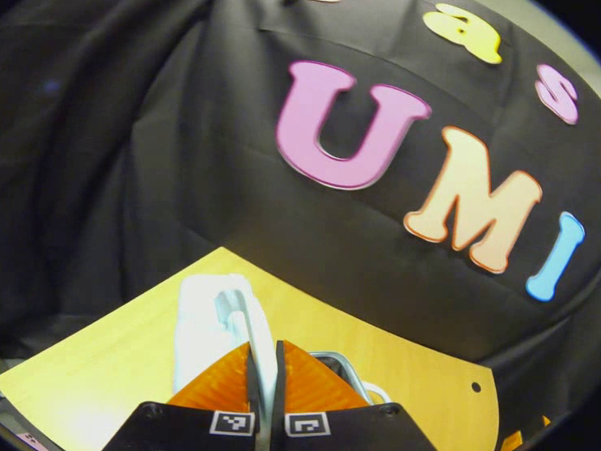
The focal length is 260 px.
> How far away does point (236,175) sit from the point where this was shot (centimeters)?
Point (236,175) has a depth from the camera of 66.5 centimeters.
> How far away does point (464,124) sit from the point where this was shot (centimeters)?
Point (464,124) has a depth from the camera of 45.5 centimeters.
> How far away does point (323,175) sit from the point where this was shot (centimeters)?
Point (323,175) has a depth from the camera of 59.0 centimeters.
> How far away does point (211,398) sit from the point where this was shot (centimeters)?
Point (211,398) has a depth from the camera of 7.3 centimeters.
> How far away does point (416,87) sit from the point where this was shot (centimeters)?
Point (416,87) has a depth from the camera of 45.9 centimeters.
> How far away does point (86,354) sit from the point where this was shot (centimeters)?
Point (86,354) has a depth from the camera of 26.4 centimeters.
